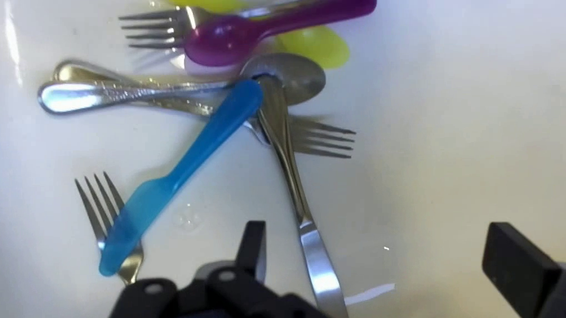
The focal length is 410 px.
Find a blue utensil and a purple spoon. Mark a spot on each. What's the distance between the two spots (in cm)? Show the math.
Blue utensil: pixel (153, 195), depth ≈ 28.9 cm
Purple spoon: pixel (223, 41), depth ≈ 28.4 cm
Offset in the image plane ≈ 11.9 cm
Depth offset = 28.9 - 28.4 = 0.5 cm
Straight-line distance = √(offset in the image plane² + depth offset²) = √(11.9² + 0.5²) = 11.9 cm
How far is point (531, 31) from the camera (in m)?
0.38
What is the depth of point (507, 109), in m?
0.37
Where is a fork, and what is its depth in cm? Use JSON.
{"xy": [129, 269], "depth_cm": 28.9}
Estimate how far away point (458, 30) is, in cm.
35.5
